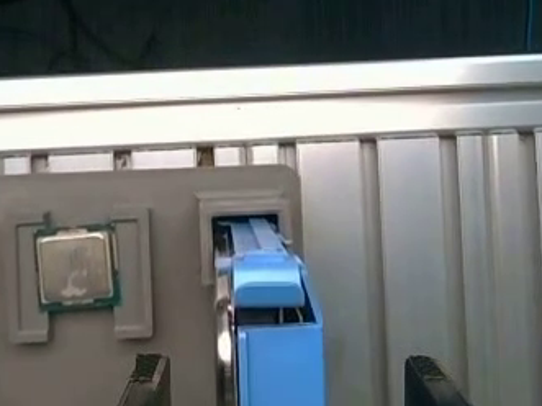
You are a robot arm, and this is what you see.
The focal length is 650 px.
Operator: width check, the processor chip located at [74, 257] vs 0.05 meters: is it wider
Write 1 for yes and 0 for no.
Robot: 0
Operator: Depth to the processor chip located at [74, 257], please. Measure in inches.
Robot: ~11.4 inches
